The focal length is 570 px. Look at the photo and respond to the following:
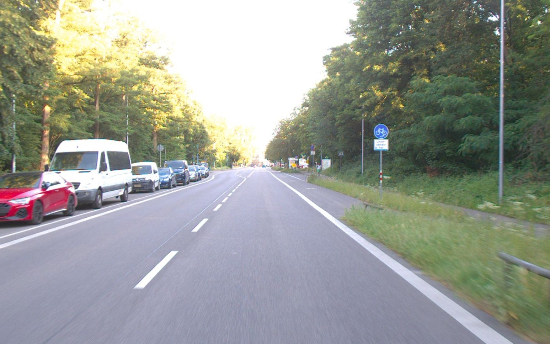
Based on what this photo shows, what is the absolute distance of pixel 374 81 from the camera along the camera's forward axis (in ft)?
131

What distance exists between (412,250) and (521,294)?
399 cm

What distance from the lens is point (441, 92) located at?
32.0 meters

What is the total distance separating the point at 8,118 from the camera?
82.6ft

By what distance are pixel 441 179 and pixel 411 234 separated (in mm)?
22499

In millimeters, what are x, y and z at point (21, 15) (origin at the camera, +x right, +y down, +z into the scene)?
(-9945, -5844, 22398)

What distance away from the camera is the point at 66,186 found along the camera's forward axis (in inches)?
713

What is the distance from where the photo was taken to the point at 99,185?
21386mm

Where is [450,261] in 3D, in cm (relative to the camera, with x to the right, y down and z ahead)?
(244, 118, 799)

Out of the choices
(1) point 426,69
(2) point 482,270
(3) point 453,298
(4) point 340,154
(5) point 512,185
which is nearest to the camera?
(3) point 453,298

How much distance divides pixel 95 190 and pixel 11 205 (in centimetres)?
588

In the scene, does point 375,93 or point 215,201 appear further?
point 375,93

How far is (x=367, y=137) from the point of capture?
2410 inches

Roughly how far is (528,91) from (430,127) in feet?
25.4

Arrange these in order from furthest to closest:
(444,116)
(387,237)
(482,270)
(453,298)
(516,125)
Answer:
(444,116)
(516,125)
(387,237)
(482,270)
(453,298)

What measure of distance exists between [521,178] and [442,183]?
6.70 metres

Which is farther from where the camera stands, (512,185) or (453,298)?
(512,185)

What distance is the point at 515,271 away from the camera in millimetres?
6071

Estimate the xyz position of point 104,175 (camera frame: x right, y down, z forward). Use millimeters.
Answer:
(-6535, 139, 21987)

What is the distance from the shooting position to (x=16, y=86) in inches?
914

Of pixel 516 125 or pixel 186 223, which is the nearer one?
pixel 186 223

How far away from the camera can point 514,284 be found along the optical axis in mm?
5625

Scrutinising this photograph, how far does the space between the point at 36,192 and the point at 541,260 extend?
1334 cm
